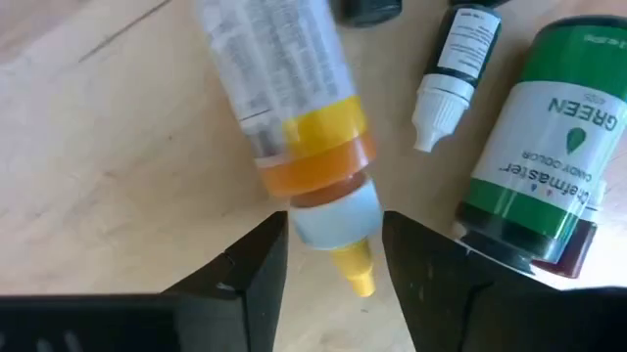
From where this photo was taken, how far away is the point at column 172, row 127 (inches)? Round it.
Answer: Roughly 4in.
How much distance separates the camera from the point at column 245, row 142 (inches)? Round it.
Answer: Roughly 4in.
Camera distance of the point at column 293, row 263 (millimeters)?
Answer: Roughly 119mm.
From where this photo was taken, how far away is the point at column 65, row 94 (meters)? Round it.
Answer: Roughly 0.10m.
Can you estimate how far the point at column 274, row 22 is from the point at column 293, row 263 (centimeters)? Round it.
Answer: Roughly 8cm.
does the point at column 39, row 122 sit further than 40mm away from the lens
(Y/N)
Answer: Y.
